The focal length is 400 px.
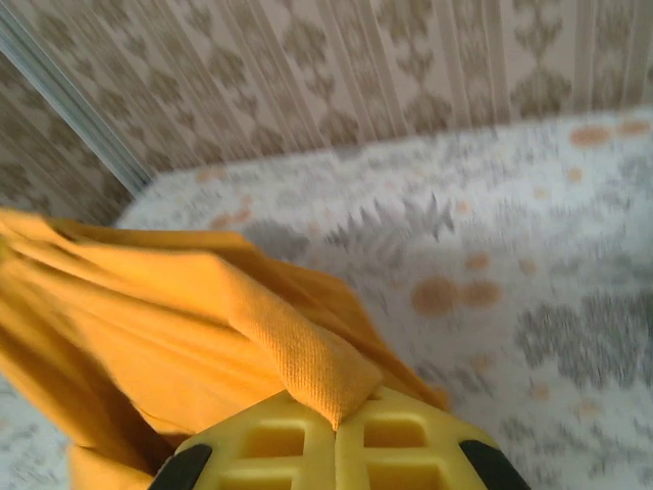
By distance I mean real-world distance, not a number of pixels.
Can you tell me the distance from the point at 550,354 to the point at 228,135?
0.61 m

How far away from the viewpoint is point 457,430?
0.07m

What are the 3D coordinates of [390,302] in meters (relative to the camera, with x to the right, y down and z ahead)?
(0.060, 0.057, 0.393)

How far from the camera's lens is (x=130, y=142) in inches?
32.09

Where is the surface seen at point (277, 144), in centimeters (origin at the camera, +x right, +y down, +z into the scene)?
(-9.1, -17.4, 69.4)

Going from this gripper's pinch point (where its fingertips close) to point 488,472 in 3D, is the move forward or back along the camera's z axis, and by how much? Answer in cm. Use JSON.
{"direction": "back", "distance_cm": 3.8}

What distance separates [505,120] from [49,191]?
78.3 centimetres

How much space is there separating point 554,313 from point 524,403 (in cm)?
8.1

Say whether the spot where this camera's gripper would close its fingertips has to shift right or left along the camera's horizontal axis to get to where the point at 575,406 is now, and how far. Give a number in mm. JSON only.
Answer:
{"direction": "right", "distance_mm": 170}

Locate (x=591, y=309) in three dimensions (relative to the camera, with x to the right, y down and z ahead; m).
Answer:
(0.208, 0.052, 0.314)

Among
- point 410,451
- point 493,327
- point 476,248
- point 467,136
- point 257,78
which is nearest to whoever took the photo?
point 410,451

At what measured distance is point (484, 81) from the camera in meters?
0.50

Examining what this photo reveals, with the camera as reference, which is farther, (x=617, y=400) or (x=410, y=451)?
(x=617, y=400)

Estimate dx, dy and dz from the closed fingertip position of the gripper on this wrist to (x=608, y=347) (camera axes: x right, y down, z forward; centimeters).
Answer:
(20.5, 4.0, 19.7)

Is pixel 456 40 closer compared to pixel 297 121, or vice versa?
pixel 456 40

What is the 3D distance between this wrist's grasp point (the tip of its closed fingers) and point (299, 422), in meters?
0.02

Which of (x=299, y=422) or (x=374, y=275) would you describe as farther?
(x=374, y=275)

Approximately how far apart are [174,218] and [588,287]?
598 mm

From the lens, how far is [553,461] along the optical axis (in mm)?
257

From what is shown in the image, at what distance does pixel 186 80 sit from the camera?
0.65m

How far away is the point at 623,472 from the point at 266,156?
64.0cm

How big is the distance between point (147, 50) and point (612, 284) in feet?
2.28

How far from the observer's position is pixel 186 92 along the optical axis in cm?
67.0

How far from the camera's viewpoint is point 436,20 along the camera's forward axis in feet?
1.54

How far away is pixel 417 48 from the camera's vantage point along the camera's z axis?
499 millimetres

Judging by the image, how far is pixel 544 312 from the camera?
0.33 meters

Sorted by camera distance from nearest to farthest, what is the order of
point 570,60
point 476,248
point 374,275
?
1. point 476,248
2. point 374,275
3. point 570,60
